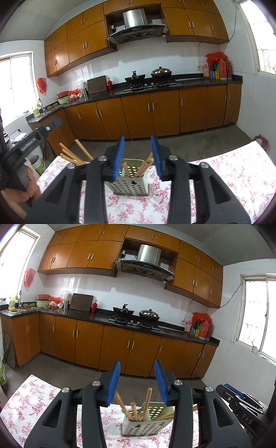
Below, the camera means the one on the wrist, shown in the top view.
How far from the camera would you say pixel (130,129) is? Answer: 1518 mm.
Ranking pixel (172,30) and pixel (215,168) by distance from the camera, which comes out farther? Answer: Pixel (172,30).
Please tell me whether pixel (116,167) or pixel (204,191) is farther from the camera. Answer: Pixel (116,167).
Depth ordering question: pixel (215,139) in front of pixel (161,25) relative to the camera? Answer: Nope.
Report the point-to-point distance between pixel (215,168) and pixel (130,129). Answer: 1297 mm.
